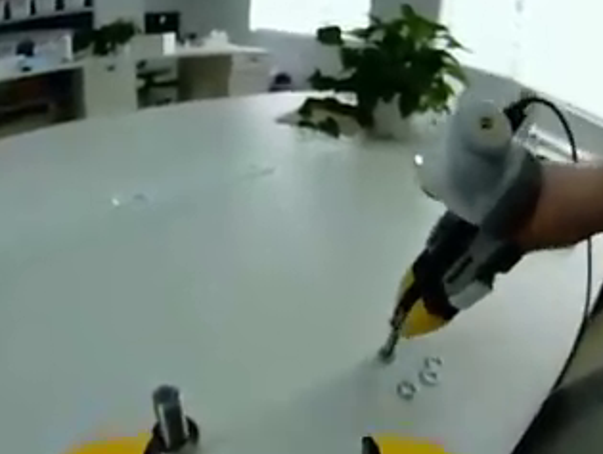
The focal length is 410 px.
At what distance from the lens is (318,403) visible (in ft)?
1.040

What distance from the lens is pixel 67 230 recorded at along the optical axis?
0.504 meters

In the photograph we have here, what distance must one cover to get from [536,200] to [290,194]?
46.3 centimetres

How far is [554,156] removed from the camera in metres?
1.285

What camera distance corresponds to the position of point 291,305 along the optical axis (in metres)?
0.425

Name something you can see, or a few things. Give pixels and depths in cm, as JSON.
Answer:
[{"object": "short steel threaded stud", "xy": [173, 420], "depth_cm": 23.2}, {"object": "potted plant", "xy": [393, 71], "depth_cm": 93.3}, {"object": "white round table", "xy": [192, 253], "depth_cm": 48.8}]

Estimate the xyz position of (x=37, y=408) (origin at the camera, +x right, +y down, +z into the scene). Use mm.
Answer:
(-217, 150, 260)

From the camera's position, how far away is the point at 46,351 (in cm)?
31.6

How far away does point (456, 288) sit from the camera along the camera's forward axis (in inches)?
11.35

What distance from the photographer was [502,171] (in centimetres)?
23.2

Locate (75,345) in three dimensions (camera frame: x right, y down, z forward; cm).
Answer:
(-21.3, 11.1, 32.9)

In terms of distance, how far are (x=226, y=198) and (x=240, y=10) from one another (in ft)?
14.770

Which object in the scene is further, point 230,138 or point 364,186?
point 230,138

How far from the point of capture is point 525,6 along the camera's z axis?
6.768ft

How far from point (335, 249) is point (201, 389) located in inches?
10.82

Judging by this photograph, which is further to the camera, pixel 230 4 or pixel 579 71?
pixel 230 4

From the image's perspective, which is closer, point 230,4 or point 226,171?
point 226,171

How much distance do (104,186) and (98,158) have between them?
0.162 metres
